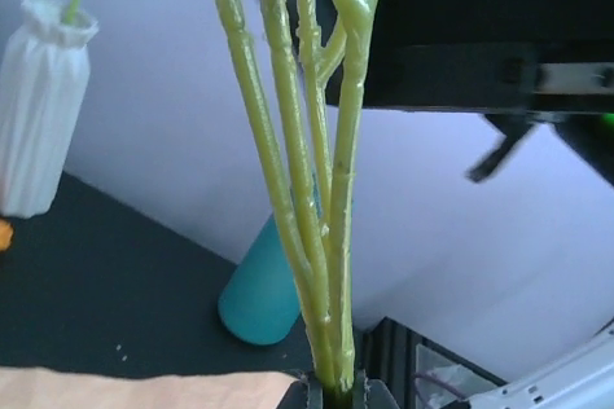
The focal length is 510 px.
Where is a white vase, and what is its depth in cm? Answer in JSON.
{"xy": [44, 69], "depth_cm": 49.8}
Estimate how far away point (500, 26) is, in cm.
15.6
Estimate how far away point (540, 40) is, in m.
0.153
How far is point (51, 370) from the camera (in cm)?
46.9
